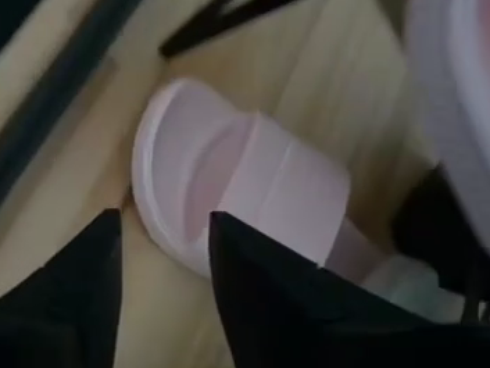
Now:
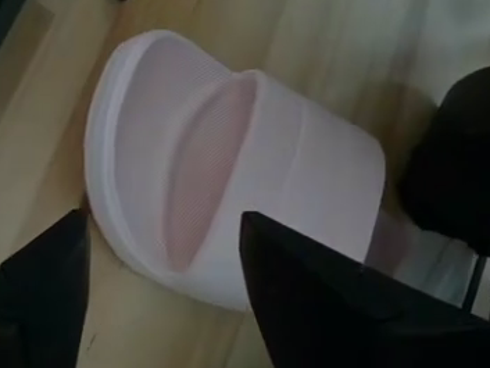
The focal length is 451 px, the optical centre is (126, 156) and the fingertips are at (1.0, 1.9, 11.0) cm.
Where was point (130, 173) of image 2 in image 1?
[162, 176]
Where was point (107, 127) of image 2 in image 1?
[148, 140]
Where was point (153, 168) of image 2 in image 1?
[178, 176]
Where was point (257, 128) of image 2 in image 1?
[251, 152]
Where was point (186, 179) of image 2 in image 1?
[201, 187]
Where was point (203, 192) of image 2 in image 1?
[211, 196]
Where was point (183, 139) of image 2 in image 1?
[201, 158]
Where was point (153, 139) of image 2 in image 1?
[179, 155]
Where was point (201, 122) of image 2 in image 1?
[215, 147]
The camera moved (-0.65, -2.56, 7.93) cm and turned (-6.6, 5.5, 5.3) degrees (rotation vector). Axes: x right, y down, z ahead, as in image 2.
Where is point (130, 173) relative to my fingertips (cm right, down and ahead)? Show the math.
Same point in image 1: (162, 176)
Lens distortion: small
Corrected for the turn = (162, 176) rotated by (6.6, -5.5, -5.3) degrees = (118, 123)
Parallax in y = 123 - 173 = -50 px
Pixels from centre = 123 - 156 = -33 px
Depth = (focal length · move down - pixels from centre · move ahead) / parallax = (451 · (-2.56) - (-33) · 7.93) / (-50) = (-1154.56 - (-261.69)) / (-50) = -892.87 / (-50) = 17.9 cm
Right of the camera = (x - centre x) · depth / focal length = (130 - 126) · 17.9 / 451 = 0.2 cm
Down from the camera = (y - centre y) · depth / focal length = (173 - 156) · 17.9 / 451 = 0.7 cm
Offset = (right, down, depth) - fingertips = (0.2, 0.7, 17.9) - (1.0, 1.9, 11.0) = (-0.8, -1.2, 6.9) cm
Would closing now pinch that exact spot? no
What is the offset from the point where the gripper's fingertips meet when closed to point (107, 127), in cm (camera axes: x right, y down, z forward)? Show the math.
Same point in image 1: (148, 140)
Lens distortion: small
Corrected for the turn = (148, 140) rotated by (6.6, -5.5, -5.3) degrees = (101, 88)
Parallax in y = 88 - 127 = -39 px
Pixels from centre = 88 - 156 = -68 px
Depth = (focal length · move down - pixels from centre · move ahead) / parallax = (451 · (-2.56) - (-68) · 7.93) / (-39) = (-1154.56 - (-539.24)) / (-39) = -615.32 / (-39) = 15.8 cm
Right of the camera = (x - centre x) · depth / focal length = (107 - 126) · 15.8 / 451 = -0.7 cm
Down from the camera = (y - centre y) · depth / focal length = (127 - 156) · 15.8 / 451 = -1.0 cm
Offset = (right, down, depth) - fingertips = (-0.7, -1.0, 15.8) - (1.0, 1.9, 11.0) = (-1.7, -2.9, 4.8) cm
Would closing now pinch that exact spot? no
